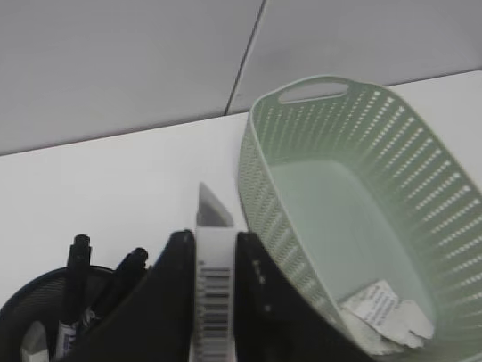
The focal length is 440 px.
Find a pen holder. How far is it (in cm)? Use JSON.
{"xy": [36, 301], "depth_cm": 21.4}
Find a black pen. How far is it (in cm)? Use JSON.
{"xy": [131, 270], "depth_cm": 20.8}
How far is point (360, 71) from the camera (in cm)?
45.8
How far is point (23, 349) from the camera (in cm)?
21.5
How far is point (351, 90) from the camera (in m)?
0.357
